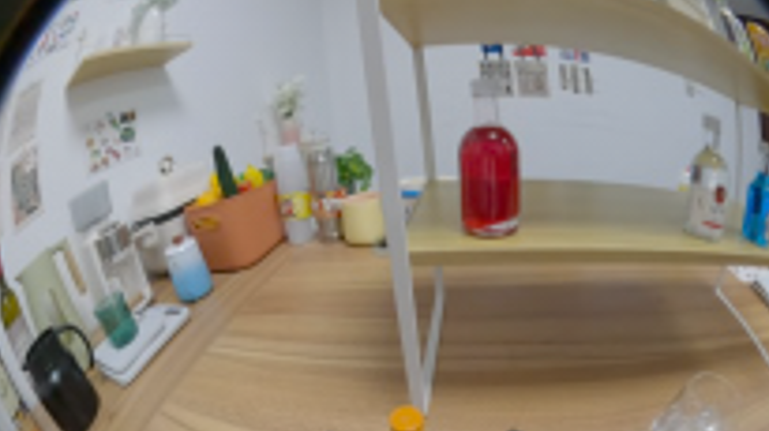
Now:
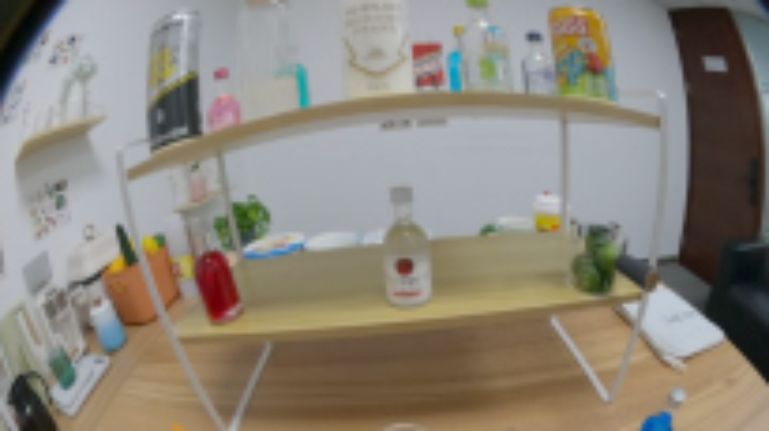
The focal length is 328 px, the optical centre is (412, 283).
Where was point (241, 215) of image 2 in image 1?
[342, 168]
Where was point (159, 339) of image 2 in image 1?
[265, 286]
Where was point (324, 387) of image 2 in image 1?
[533, 346]
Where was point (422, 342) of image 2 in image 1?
[619, 301]
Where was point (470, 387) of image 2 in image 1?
[682, 348]
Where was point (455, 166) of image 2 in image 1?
[557, 138]
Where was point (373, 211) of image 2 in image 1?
hidden
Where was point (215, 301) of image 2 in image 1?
[495, 199]
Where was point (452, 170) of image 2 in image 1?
[553, 142]
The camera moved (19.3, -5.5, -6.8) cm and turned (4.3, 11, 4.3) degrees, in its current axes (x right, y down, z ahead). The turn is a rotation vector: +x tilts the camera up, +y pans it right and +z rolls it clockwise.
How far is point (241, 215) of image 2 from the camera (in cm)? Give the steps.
In image 1: (342, 168)
Lens distortion: too large to triangulate
Estimated depth ≈ 132.7 cm
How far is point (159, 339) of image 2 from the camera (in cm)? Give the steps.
In image 1: (265, 286)
Lens distortion: too large to triangulate
Estimated depth ≈ 54.1 cm
